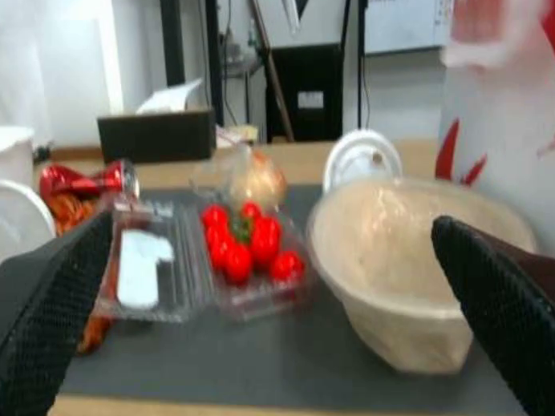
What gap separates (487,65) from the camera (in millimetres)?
346

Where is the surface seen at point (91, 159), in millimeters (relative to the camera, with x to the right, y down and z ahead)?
(-430, -85, 855)

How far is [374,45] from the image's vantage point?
2.479m

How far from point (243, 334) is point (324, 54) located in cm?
259.2

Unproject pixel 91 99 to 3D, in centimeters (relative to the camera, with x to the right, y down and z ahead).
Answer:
(-41.7, -18.2, 82.9)

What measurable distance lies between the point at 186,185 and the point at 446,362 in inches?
19.13

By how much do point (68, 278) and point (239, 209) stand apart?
417 millimetres

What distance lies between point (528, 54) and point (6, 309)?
33.7 centimetres

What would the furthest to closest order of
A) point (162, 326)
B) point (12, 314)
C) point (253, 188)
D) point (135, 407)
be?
point (253, 188) > point (162, 326) > point (135, 407) > point (12, 314)

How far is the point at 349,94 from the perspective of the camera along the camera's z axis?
2.822m

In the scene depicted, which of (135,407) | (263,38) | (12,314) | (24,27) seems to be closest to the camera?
(12,314)

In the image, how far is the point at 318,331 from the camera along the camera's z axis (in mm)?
325

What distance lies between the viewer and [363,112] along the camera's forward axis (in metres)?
2.850

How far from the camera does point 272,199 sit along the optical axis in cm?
52.6

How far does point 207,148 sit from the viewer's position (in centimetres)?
78.4

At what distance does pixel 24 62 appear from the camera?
858 millimetres

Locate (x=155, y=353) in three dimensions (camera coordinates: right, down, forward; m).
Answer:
(-0.099, 0.089, 0.305)

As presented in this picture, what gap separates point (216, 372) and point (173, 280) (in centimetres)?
10.3

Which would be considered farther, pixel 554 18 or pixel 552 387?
pixel 554 18

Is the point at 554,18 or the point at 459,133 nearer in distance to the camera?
the point at 554,18

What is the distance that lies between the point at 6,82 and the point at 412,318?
102.3cm

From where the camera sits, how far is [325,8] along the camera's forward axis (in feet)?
8.590

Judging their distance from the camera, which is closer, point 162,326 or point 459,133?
point 162,326
